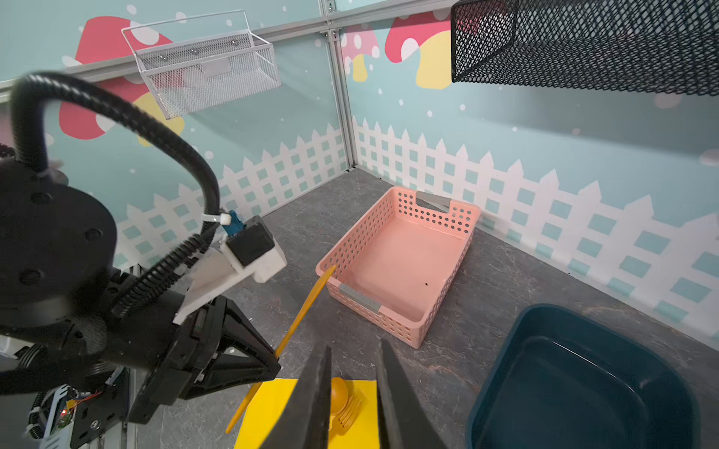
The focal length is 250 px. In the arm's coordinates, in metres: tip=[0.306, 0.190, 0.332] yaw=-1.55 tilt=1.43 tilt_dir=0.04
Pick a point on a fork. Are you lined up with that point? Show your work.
Fork: pixel (343, 420)
Going straight down, the gripper lands: below the picture
Offset right in the picture ~ -0.052 m
Offset up in the picture ~ 0.082 m
Picture right, in the arm's axes = (cos(yaw), sin(yaw)) = (cos(-1.55), sin(-1.55)) = (0.021, -1.000)
Picture up, in the arm's axes = (-sin(yaw), cos(yaw)) = (1.000, 0.021)
Move = offset right * picture right + offset up * picture up = -0.052 * (0.021, -1.000) + 0.082 * (1.000, 0.021) = (0.081, 0.054) m
New position = tip + move = (0.306, 0.190) + (0.081, 0.054) = (0.387, 0.244) m
Length of the move = sqrt(0.081**2 + 0.054**2) = 0.097 m
Lined up (within 0.02 m)? 0.097 >= 0.02, so no
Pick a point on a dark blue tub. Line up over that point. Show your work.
Dark blue tub: pixel (578, 388)
Going straight down, the gripper lands: below the picture
Offset right in the picture ~ 0.262 m
Offset up in the picture ~ 0.096 m
Picture right, in the arm's axes = (cos(yaw), sin(yaw)) = (cos(-1.55), sin(-1.55)) = (0.021, -1.000)
Picture up, in the arm's axes = (-sin(yaw), cos(yaw)) = (1.000, 0.021)
Move = offset right * picture right + offset up * picture up = 0.262 * (0.021, -1.000) + 0.096 * (1.000, 0.021) = (0.102, -0.260) m
New position = tip + move = (0.306, 0.190) + (0.102, -0.260) = (0.408, -0.070) m
Length of the move = sqrt(0.102**2 + (-0.260)**2) = 0.279 m
Lined up before the move (within 0.02 m)? 0.279 >= 0.02, so no
